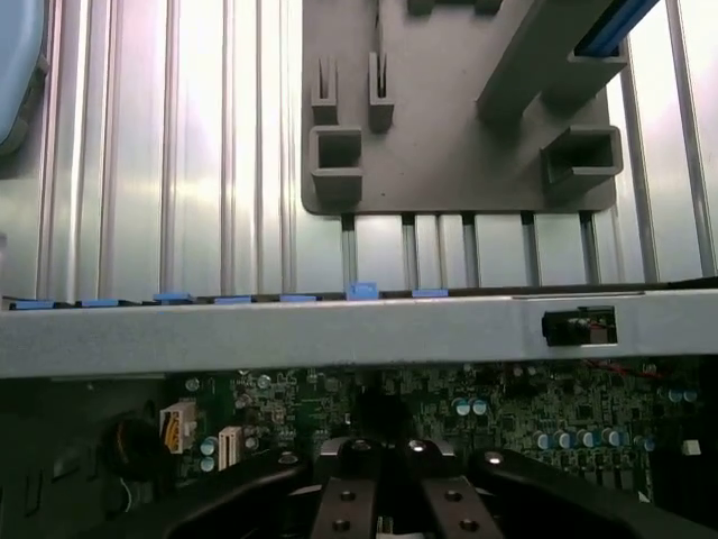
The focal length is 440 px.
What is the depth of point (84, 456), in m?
0.182
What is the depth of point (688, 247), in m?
0.292
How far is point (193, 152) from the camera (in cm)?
29.4
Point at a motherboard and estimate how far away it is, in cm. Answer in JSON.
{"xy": [591, 420], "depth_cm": 25.6}
